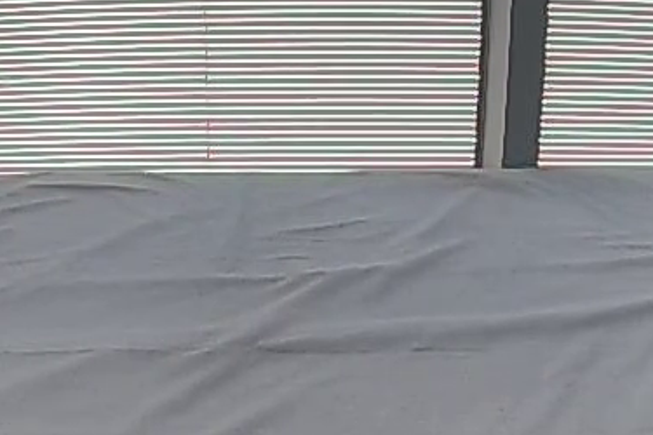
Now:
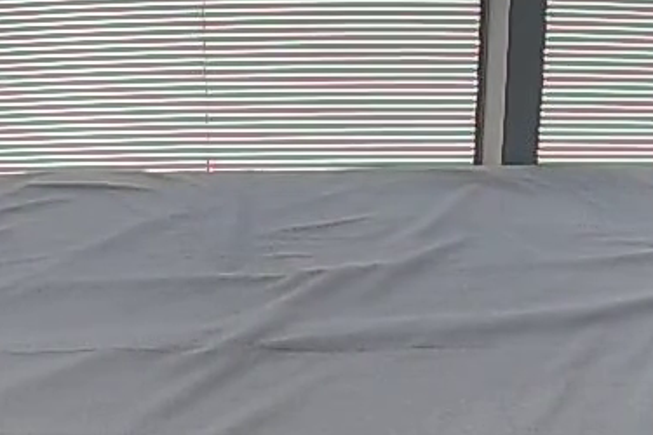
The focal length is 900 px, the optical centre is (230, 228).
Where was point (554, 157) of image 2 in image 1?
[555, 161]
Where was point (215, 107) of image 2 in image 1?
[215, 108]
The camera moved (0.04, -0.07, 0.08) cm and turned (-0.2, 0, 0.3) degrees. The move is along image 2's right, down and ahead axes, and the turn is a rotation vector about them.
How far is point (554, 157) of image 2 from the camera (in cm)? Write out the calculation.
In image 1: (555, 161)
Lens distortion: too large to triangulate
Estimated depth ~ 149.1 cm
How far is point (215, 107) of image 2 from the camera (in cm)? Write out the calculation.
In image 1: (215, 108)
Lens distortion: small
Without the rotation = (215, 108) rotated by (0.2, 0, -0.3) degrees = (214, 105)
Parallax in y = 105 - 107 = -2 px, too small to triangulate
Estimated depth ~ 157.6 cm
